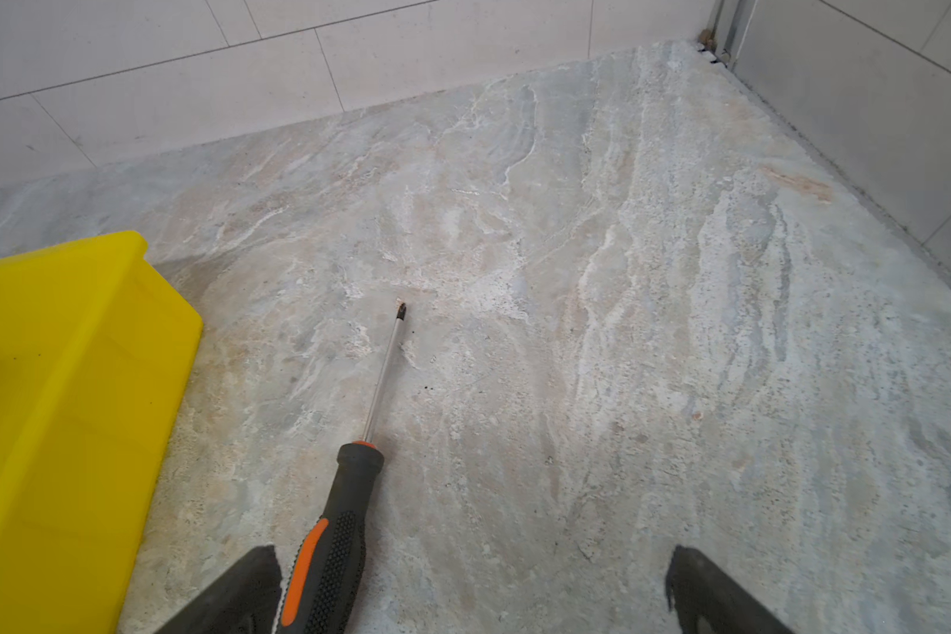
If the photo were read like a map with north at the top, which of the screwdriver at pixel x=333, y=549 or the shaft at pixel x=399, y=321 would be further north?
the shaft

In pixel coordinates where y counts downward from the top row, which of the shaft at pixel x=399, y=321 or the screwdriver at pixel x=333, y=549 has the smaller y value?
the shaft

